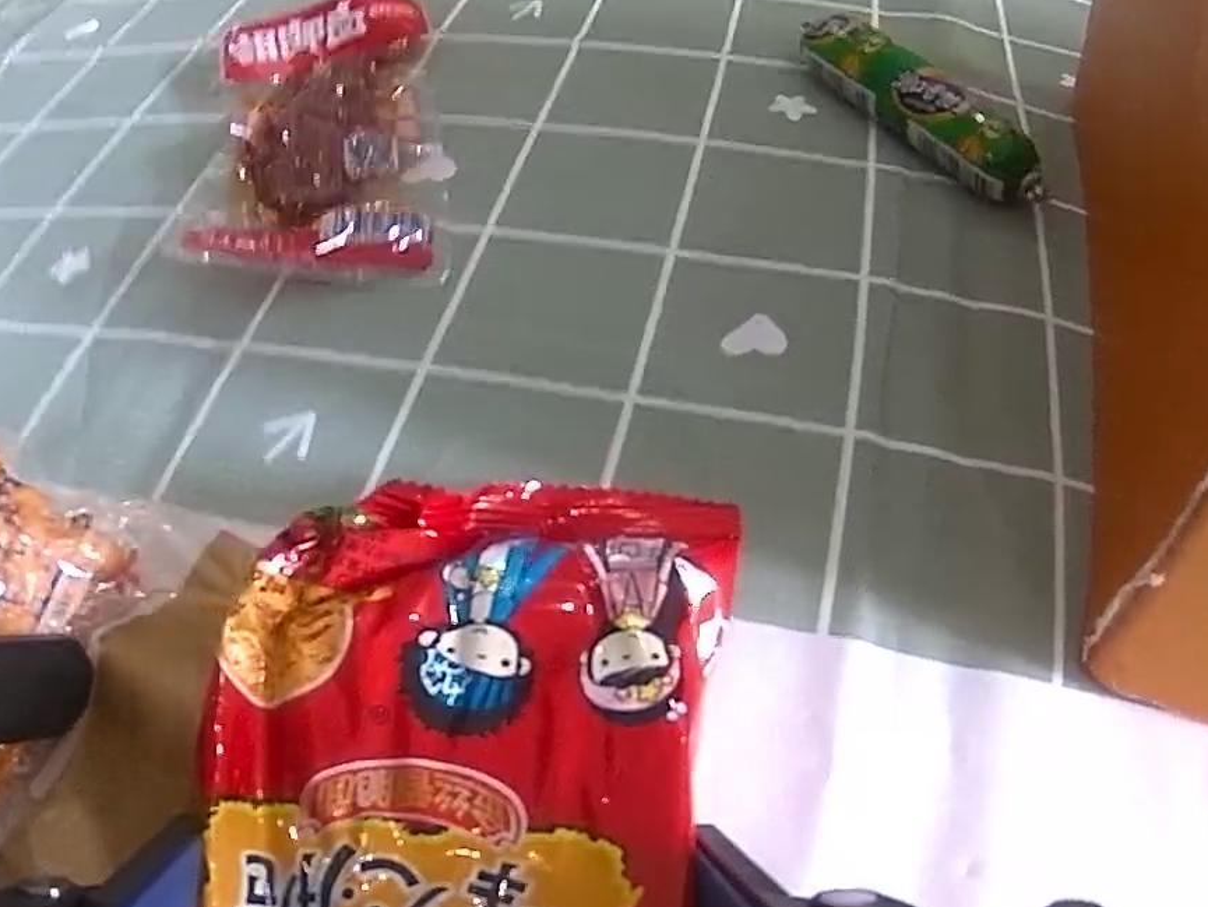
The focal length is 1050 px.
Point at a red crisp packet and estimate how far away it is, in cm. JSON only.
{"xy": [453, 703], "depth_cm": 13.5}
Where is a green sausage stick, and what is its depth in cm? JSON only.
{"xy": [996, 161], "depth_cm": 22.1}
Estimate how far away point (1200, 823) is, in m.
0.148
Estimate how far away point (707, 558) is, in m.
0.143
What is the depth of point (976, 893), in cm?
15.2
